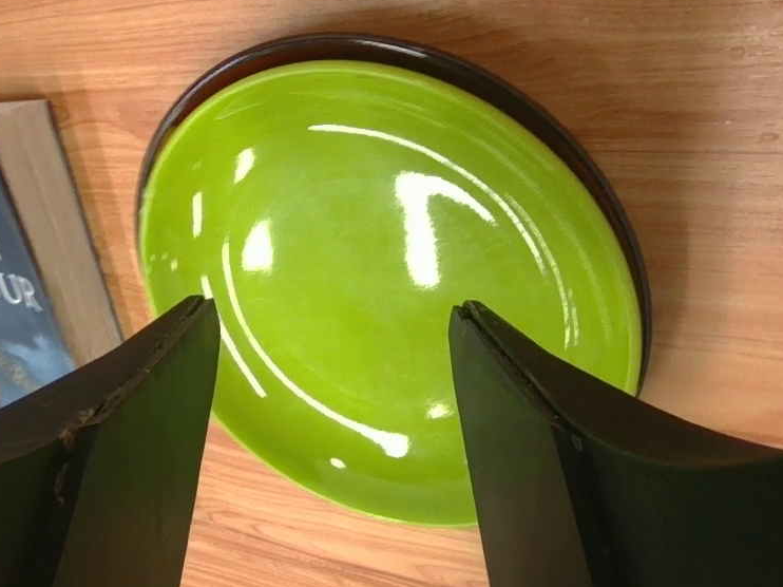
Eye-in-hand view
[request] Compute the distance from the fingertips to the green plate @ <394, 223>.
[reply] 4.8cm
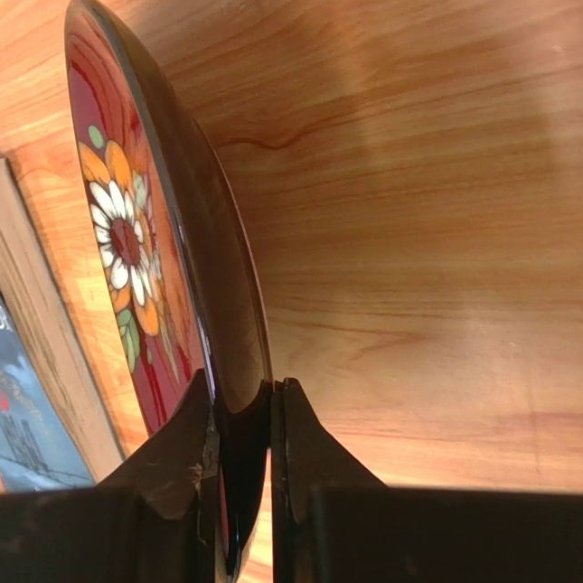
[request] Compute the distance from the fingertips to the dark red floral plate @ <132, 251>.
[reply] 6.9cm
